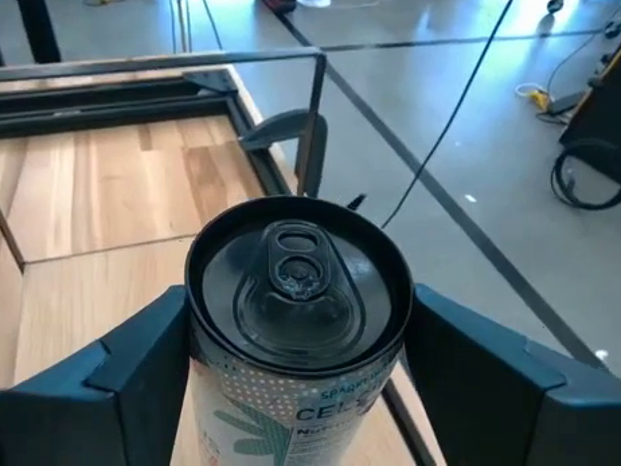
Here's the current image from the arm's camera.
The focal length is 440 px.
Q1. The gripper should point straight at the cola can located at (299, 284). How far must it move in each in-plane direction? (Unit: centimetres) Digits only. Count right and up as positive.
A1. [-0.2, 0.8]

